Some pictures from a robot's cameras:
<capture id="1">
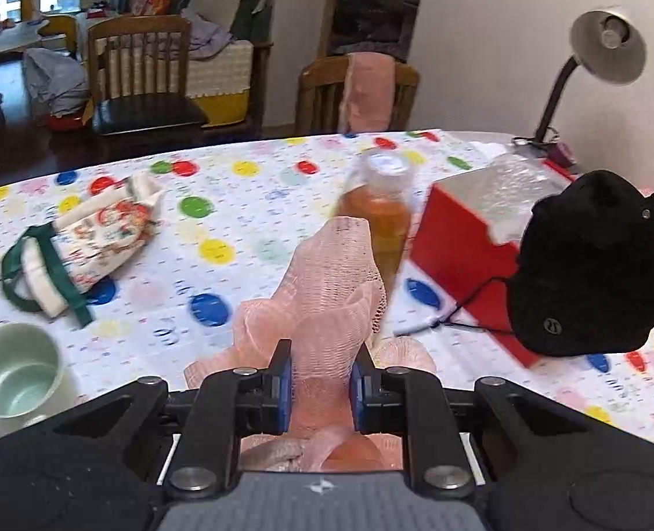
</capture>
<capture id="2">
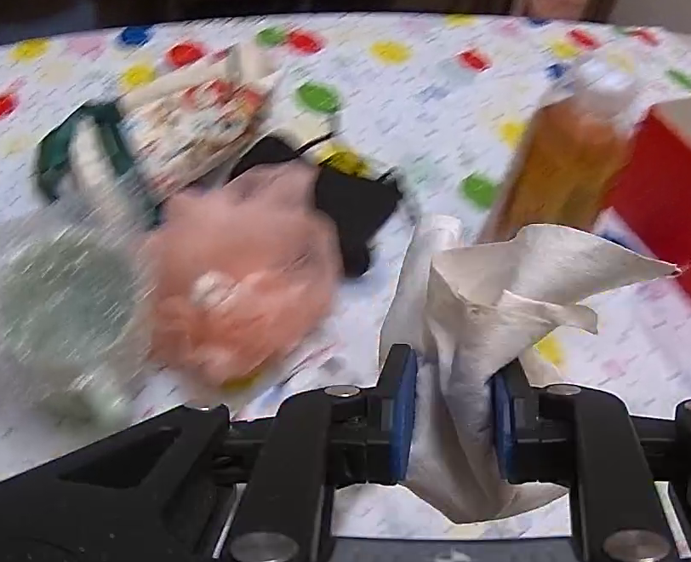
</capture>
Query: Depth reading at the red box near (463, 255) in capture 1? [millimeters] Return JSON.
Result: {"result_mm": 460}
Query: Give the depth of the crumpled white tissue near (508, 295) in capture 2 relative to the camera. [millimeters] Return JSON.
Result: {"result_mm": 136}
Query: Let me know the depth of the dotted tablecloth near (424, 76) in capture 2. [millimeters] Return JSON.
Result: {"result_mm": 632}
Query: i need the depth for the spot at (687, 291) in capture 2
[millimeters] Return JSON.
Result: {"result_mm": 466}
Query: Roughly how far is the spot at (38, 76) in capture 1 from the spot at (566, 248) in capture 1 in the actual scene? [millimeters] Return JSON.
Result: {"result_mm": 2641}
